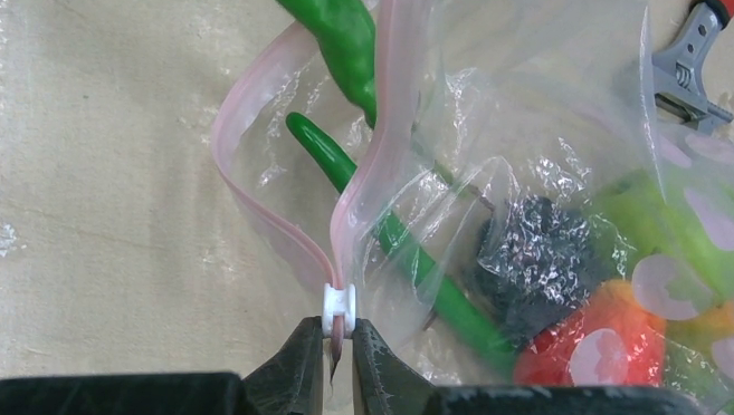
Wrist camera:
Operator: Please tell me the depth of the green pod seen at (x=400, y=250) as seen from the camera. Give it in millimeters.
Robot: approx. 245 millimeters
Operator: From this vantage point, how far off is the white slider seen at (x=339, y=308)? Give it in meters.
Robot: approx. 0.134 meters
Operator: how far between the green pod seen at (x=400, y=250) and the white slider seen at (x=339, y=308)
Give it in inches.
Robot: approx. 4.5 inches
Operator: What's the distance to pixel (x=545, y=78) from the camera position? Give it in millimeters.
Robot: approx. 302 millimeters
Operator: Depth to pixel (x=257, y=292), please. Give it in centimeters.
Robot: approx. 22.2 centimeters
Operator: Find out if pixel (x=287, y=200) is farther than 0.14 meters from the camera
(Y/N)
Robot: Y
